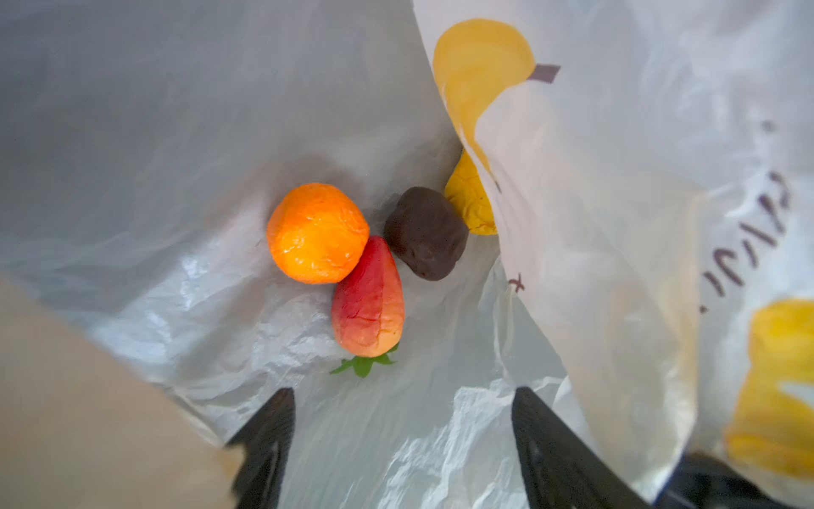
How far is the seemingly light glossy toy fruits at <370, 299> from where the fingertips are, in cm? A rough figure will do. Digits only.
9

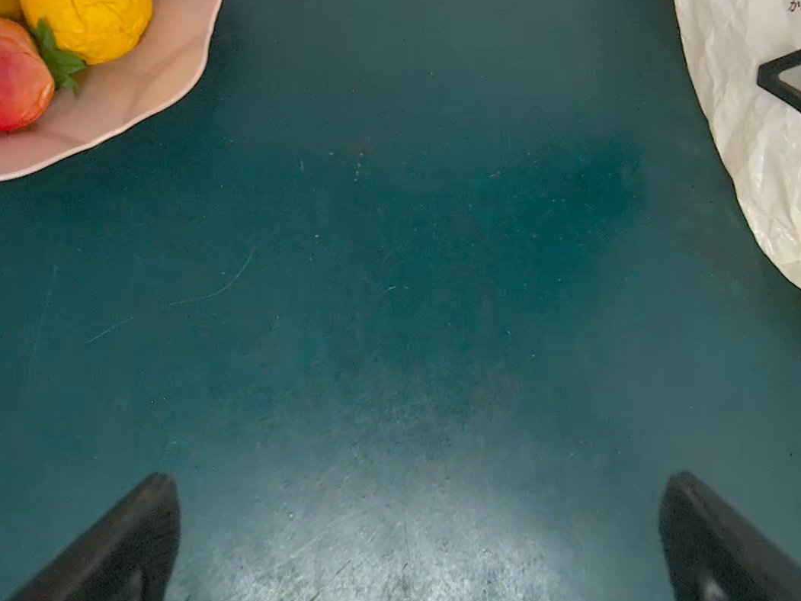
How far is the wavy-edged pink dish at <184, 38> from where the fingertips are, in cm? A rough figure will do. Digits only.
30

